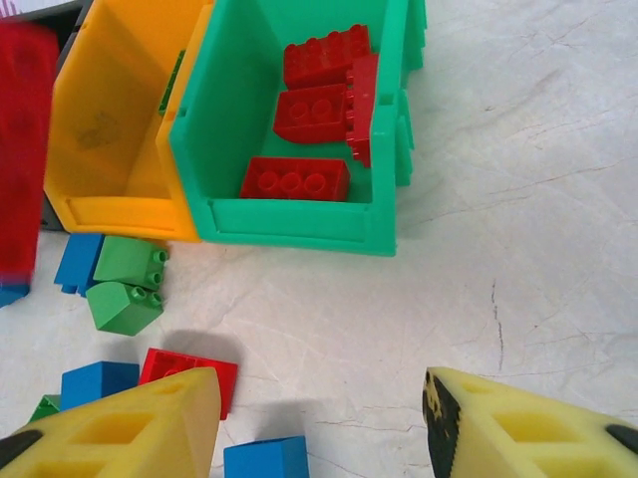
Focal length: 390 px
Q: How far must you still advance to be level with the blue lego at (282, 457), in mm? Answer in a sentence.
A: It's 50 mm.
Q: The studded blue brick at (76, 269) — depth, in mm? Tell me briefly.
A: Roughly 270 mm.
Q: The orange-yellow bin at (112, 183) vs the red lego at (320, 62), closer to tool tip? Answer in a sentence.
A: My pick is the red lego.
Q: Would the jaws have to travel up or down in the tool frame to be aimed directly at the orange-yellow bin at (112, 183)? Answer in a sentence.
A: Move down.
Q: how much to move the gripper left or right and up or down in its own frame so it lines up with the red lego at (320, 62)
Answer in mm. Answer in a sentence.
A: Aligning the claw with the red lego at (320, 62) in the tool frame takes 2 mm to the right and 64 mm up.
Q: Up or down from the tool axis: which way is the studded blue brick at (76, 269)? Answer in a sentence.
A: It's down.
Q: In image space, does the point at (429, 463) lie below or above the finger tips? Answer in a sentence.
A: In the image, the point at (429, 463) is below the finger tips.
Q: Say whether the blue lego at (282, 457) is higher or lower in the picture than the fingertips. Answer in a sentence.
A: The blue lego at (282, 457) is lower in the picture.
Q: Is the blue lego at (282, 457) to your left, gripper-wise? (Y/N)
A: Y
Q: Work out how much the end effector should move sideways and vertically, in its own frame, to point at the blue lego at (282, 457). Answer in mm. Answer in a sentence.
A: Shift 17 mm to the left and 99 mm down.
